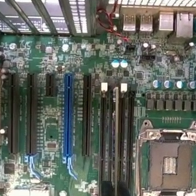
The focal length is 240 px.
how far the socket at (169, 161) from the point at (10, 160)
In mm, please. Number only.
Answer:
180
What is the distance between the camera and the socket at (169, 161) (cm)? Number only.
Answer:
26.5
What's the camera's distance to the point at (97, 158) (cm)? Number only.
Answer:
26.5
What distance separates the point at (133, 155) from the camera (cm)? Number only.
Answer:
26.4
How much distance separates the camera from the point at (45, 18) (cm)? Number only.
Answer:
22.4
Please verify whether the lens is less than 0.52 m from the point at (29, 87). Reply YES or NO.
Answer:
YES
